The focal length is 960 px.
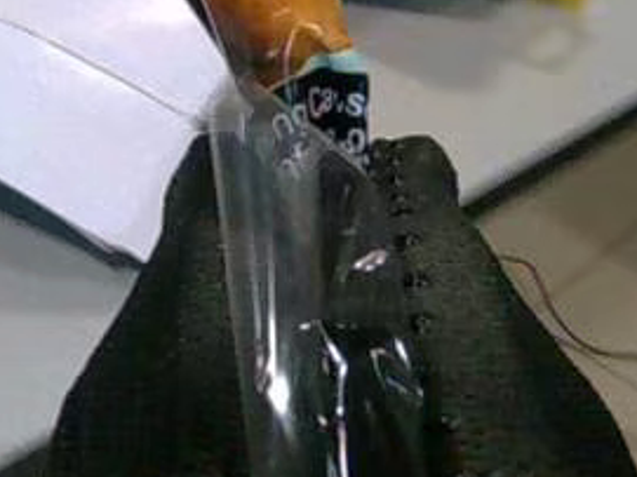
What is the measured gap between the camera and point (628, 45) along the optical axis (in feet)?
1.376

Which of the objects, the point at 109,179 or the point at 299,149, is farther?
the point at 109,179

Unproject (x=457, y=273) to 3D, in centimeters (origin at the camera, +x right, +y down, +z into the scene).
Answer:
(1.0, 0.2, 7.4)

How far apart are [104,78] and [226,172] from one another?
23.5cm

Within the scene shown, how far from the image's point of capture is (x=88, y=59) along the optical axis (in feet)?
0.986

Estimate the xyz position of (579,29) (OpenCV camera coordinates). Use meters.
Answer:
(0.115, -0.094, 0.429)

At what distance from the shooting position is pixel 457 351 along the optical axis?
0.067 meters

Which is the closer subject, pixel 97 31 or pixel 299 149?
pixel 299 149

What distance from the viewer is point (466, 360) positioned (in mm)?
67

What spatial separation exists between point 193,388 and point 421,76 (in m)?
0.345

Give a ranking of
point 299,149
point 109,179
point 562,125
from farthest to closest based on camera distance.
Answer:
1. point 562,125
2. point 109,179
3. point 299,149

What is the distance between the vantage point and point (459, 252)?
0.077 meters

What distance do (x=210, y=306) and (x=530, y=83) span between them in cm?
34.5

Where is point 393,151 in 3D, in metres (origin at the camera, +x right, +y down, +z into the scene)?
(0.007, -0.008, 0.091)

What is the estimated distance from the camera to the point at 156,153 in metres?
0.290

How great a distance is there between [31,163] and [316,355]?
0.736 ft

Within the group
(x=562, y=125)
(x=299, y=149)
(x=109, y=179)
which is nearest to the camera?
(x=299, y=149)

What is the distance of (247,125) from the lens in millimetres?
79

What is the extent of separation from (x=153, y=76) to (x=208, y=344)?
25.1cm

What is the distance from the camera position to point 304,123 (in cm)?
8.1

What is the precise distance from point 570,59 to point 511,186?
90 mm

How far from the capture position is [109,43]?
0.307m
